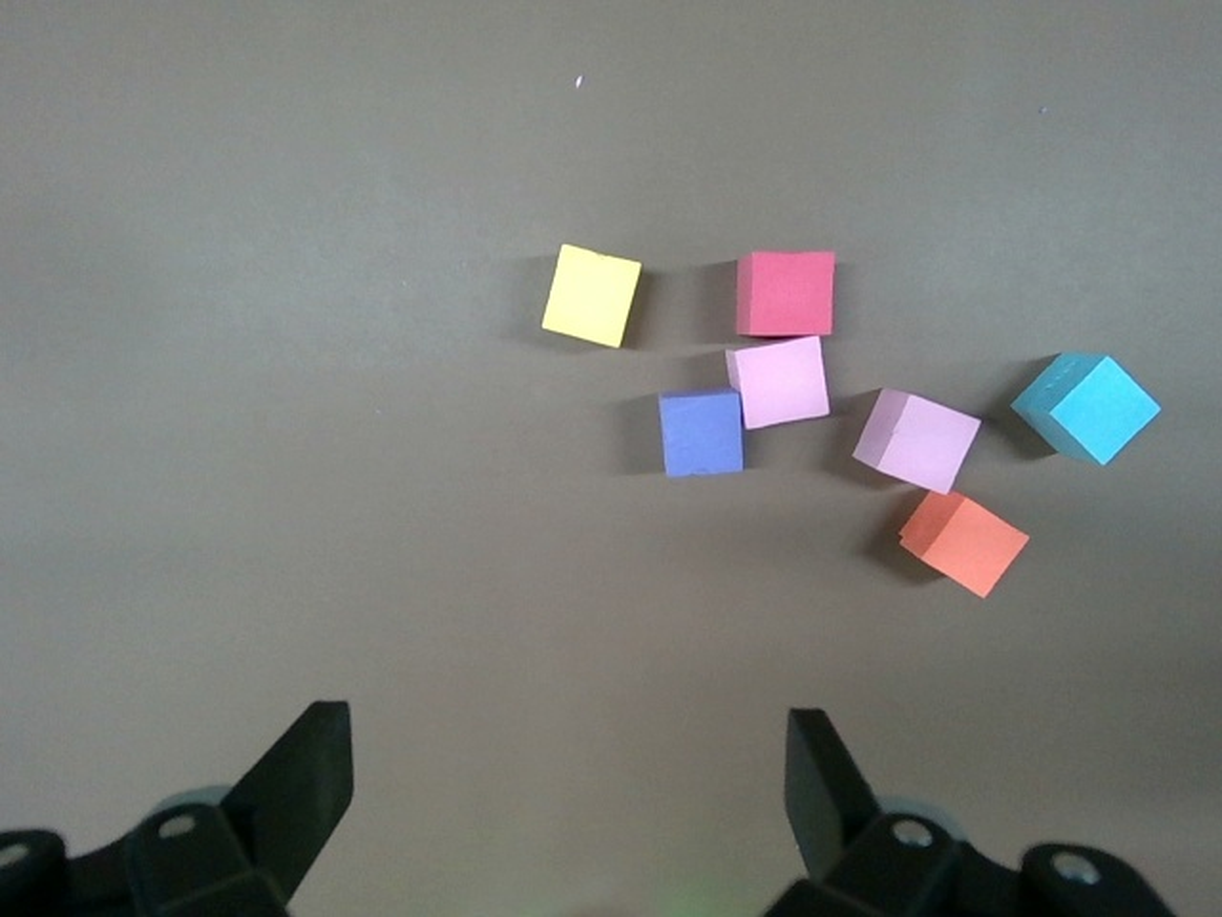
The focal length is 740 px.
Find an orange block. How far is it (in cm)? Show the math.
Pixel: (951, 533)
Opposite edges: (942, 570), (981, 507)
Apparent size = √((981 − 942)² + (570 − 507)²) = 74 px
Real size ≈ 5.7 cm
Depth = focal length × real size ÷ apparent size = 740 × 5.7 ÷ 74 = 57.0 cm
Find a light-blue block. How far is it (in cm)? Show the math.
Pixel: (1083, 402)
Opposite edges: (1047, 367), (1124, 444)
Apparent size = √((1124 − 1047)² + (444 − 367)²) = 109 px
Real size ≈ 8.2 cm
Depth = focal length × real size ÷ apparent size = 740 × 8.2 ÷ 109 = 55.7 cm
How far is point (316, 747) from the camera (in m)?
0.133
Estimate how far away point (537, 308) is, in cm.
59.8
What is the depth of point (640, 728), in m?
0.660
